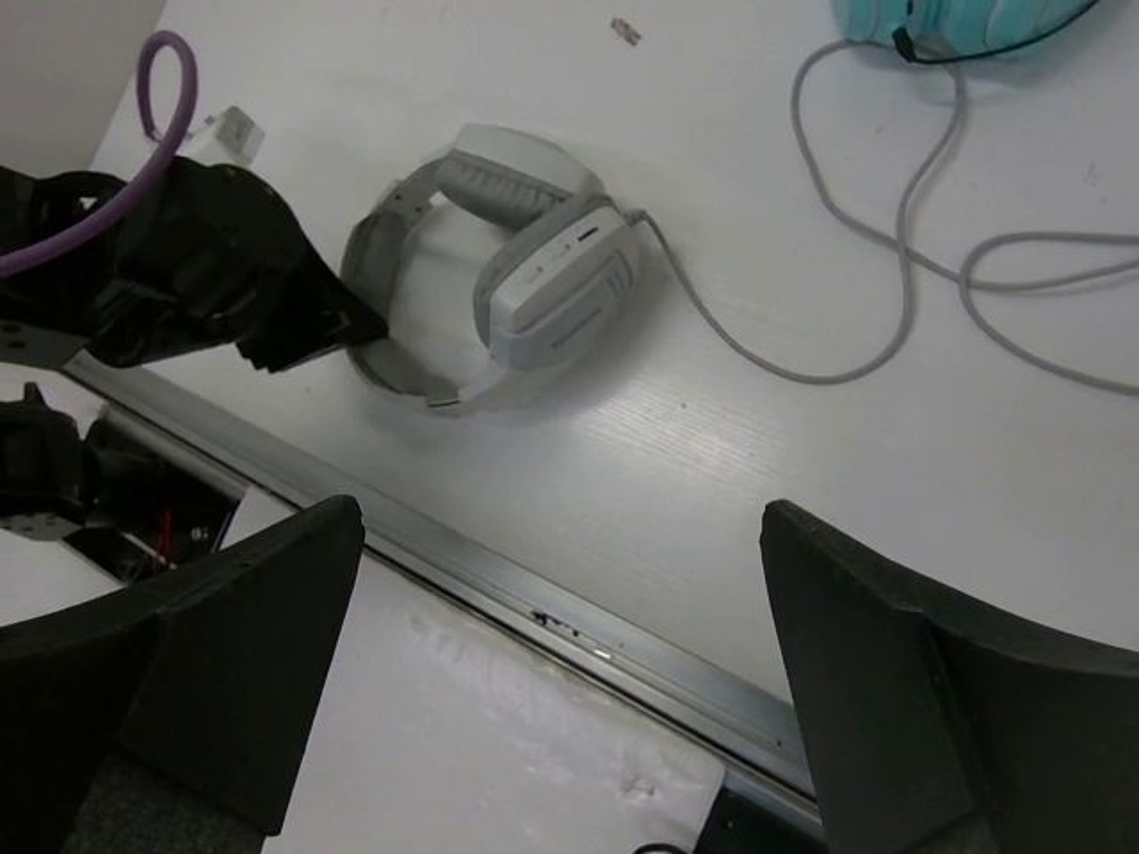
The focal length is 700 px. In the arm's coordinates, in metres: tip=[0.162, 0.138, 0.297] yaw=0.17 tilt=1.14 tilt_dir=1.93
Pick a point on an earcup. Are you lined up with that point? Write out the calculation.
Earcup: pixel (504, 196)
Where the gripper would land, going straight down: (763, 557)
Offset right in the image ≈ -0.129 m
Offset up in the image ≈ 0.215 m
Image right, in the arm's axes = (cos(yaw), sin(yaw)) = (cos(0.17), sin(0.17)) = (0.986, 0.169)
Image up, in the arm's axes = (-sin(yaw), cos(yaw)) = (-0.169, 0.986)
Move = offset right × image right + offset up × image up = -0.129 × (0.986, 0.169) + 0.215 × (-0.169, 0.986) = (-0.164, 0.190) m
Target = tip + move = (0.162, 0.138) + (-0.164, 0.190) = (-0.002, 0.328) m
Distance to move = √((-0.164)² + 0.190²) = 0.251 m
Lined up (within 0.02 m)? 0.251 ≥ 0.02, so no
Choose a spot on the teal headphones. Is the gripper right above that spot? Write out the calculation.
Teal headphones: pixel (963, 31)
Where the gripper would land, going straight down: (763, 557)
Offset right in the image ≈ 0.131 m
Offset up in the image ≈ 0.281 m
Image right, in the arm's axes = (cos(yaw), sin(yaw)) = (cos(0.17), sin(0.17)) = (0.986, 0.169)
Image up, in the arm's axes = (-sin(yaw), cos(yaw)) = (-0.169, 0.986)
Move = offset right × image right + offset up × image up = 0.131 × (0.986, 0.169) + 0.281 × (-0.169, 0.986) = (0.082, 0.299) m
Target = tip + move = (0.162, 0.138) + (0.082, 0.299) = (0.244, 0.437) m
Distance to move = √(0.082² + 0.299²) = 0.310 m
Lined up (within 0.02 m)? 0.310 ≥ 0.02, so no
